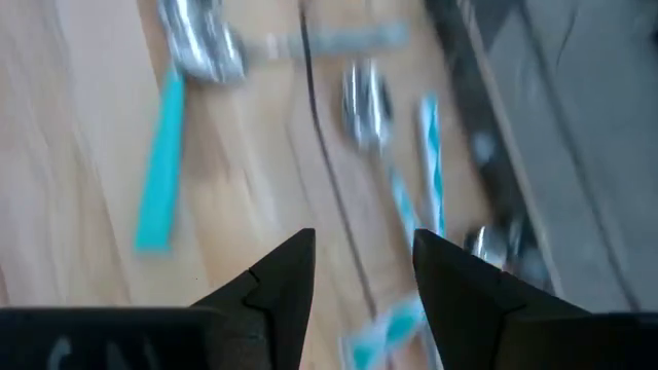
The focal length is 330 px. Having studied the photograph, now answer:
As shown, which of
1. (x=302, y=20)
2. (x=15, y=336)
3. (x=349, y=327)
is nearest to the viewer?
(x=15, y=336)

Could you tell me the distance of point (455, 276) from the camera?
0.247 ft

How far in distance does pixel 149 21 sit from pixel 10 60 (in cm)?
7.9

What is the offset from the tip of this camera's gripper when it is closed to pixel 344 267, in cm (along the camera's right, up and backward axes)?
(-0.3, -3.8, -12.3)

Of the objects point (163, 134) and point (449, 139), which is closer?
point (163, 134)

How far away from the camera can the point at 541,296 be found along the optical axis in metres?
0.064

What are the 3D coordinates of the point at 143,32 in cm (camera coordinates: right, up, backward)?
(-12.4, 10.1, -21.5)

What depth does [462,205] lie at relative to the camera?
0.876 feet

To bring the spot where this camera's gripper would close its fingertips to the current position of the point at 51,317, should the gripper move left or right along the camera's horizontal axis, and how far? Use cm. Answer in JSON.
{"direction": "left", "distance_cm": 4.0}

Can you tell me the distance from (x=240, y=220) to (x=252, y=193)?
19 millimetres

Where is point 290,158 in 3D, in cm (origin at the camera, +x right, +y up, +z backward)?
(-3.0, 2.0, -23.2)

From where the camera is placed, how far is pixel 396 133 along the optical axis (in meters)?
0.260

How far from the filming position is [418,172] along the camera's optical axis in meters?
0.259

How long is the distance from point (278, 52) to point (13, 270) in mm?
205

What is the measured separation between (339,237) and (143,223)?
0.123 meters

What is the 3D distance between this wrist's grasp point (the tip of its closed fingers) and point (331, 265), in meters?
0.126

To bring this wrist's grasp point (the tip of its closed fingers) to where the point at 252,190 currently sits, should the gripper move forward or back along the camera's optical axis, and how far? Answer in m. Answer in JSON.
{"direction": "forward", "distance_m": 0.112}

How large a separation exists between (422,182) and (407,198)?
1.9cm

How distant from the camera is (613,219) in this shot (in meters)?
0.307

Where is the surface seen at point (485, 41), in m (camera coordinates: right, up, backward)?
(0.133, 0.127, -0.287)

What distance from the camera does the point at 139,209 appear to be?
0.654ft

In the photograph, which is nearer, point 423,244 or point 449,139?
point 423,244

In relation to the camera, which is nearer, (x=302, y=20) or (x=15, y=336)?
(x=15, y=336)

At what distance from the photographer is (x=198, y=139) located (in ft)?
0.709

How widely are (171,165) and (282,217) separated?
7.6cm

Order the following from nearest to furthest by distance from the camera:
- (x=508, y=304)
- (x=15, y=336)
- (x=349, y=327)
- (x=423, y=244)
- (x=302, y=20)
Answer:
(x=15, y=336) < (x=508, y=304) < (x=423, y=244) < (x=349, y=327) < (x=302, y=20)

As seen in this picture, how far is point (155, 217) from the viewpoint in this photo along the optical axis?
0.191 metres
